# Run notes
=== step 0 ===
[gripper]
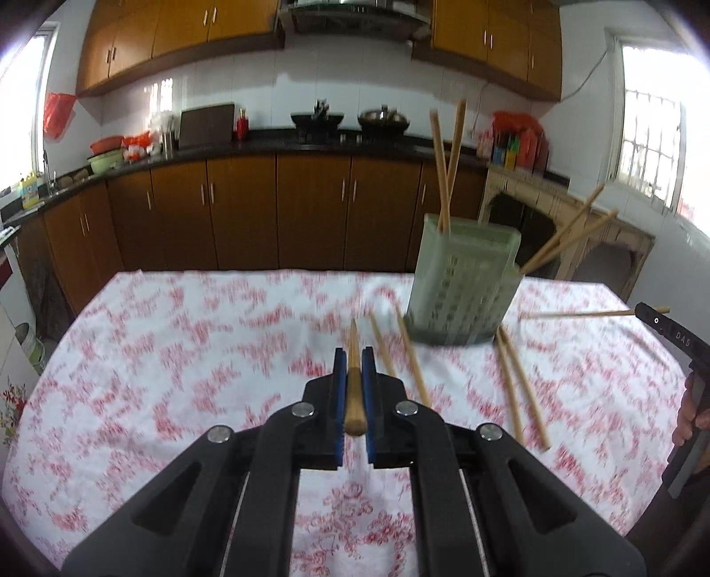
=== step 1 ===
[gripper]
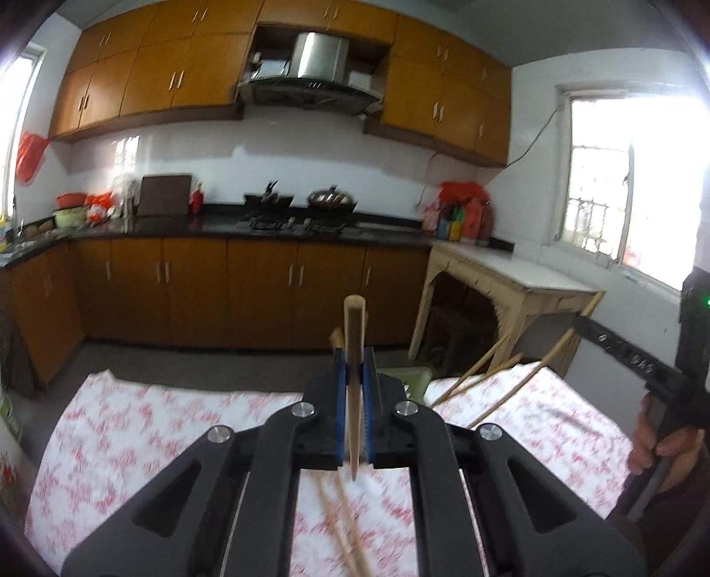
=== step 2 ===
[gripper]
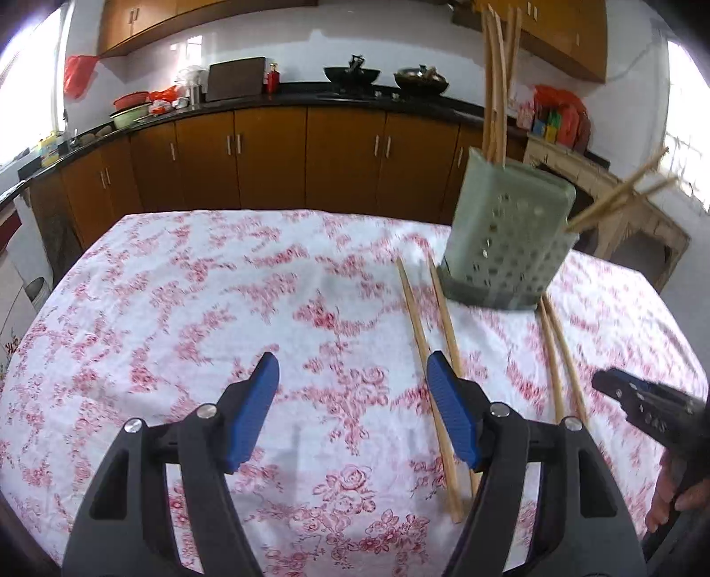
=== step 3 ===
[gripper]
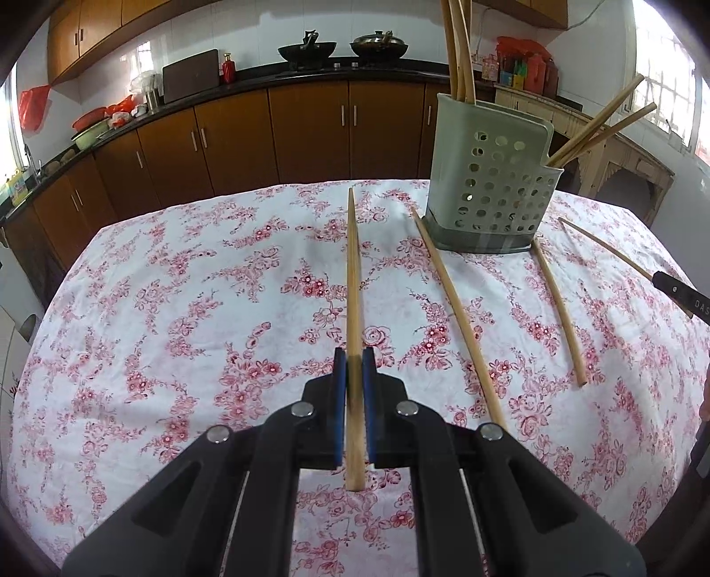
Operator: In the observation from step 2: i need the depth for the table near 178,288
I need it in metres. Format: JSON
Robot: {"value_m": 0.25}
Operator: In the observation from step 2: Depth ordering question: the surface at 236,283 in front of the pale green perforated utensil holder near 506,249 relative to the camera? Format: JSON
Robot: {"value": false}
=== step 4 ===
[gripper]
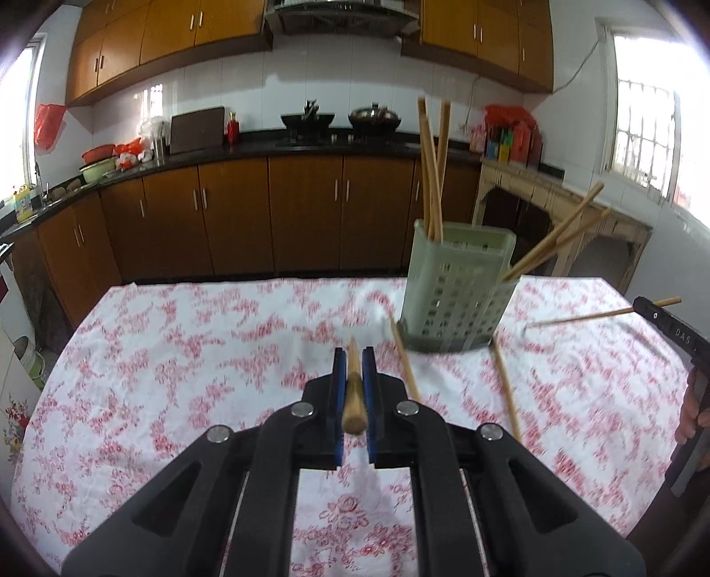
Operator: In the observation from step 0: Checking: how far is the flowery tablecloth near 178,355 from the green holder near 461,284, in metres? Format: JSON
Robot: {"value_m": 0.34}
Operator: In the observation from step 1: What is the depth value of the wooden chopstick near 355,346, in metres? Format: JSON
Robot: {"value_m": 0.10}
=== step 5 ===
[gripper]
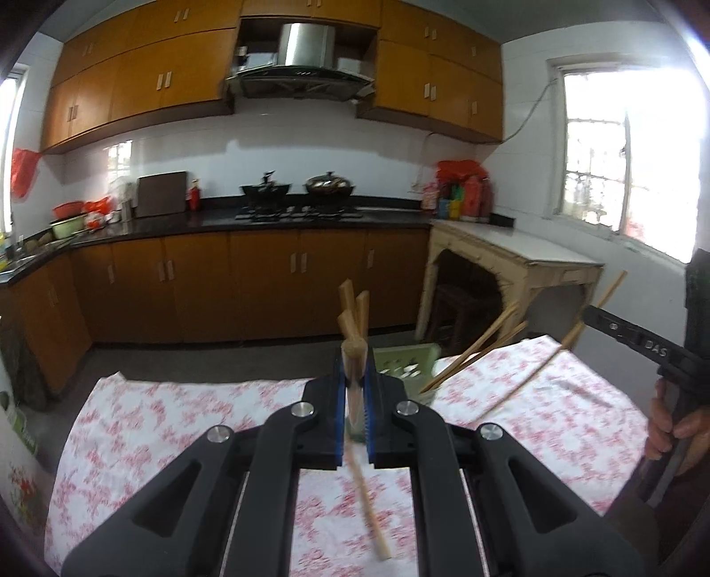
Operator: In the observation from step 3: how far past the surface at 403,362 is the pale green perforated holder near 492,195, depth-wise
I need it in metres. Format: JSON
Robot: {"value_m": 0.03}
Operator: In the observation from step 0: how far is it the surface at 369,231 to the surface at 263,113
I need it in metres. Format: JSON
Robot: {"value_m": 1.13}
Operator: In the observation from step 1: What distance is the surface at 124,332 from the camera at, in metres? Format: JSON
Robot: {"value_m": 1.26}
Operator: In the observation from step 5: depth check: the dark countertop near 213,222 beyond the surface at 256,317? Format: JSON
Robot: {"value": false}
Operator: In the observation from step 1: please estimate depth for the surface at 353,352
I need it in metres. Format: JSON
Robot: {"value_m": 0.11}
